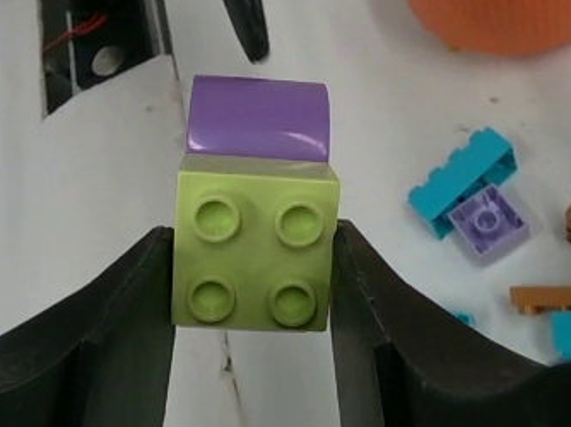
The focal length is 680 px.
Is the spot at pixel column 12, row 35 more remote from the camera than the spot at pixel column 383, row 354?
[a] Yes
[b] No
a
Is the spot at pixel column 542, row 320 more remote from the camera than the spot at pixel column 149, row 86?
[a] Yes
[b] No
b
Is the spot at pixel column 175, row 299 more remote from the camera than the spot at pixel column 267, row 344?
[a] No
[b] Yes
a
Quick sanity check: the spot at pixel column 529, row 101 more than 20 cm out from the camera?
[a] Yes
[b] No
a
